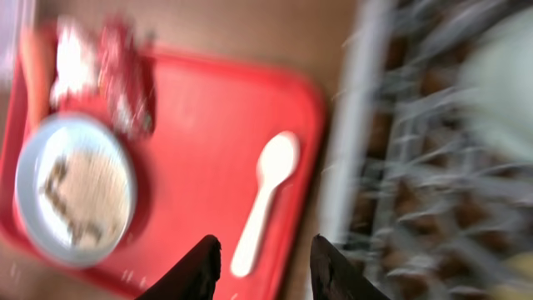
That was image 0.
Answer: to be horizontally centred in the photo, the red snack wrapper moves right.
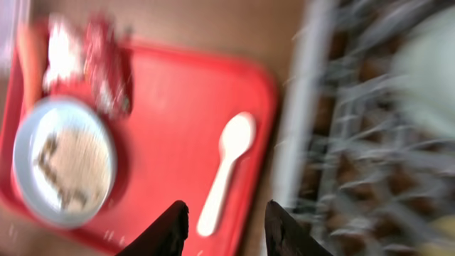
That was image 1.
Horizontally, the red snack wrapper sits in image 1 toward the left.
